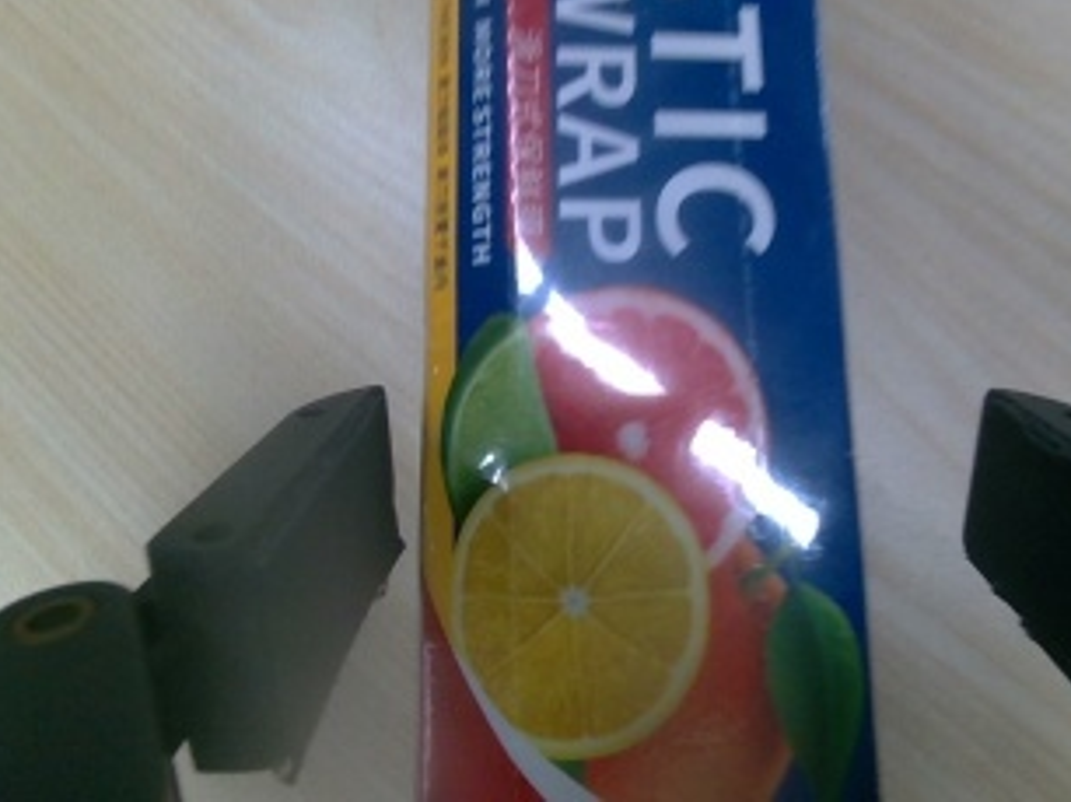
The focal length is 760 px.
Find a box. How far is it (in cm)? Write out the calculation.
Location: (645, 607)
Opposite edges: (428, 381), (845, 381)
Apparent span = 845 - 428 = 417 px
Actual span ~ 4.8 cm
Distance = focal length * actual span / apparent span = 760 * 4.8 / 417 = 8.7 cm
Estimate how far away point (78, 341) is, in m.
0.145
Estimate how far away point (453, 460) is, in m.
0.087
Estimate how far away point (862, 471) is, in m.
0.139
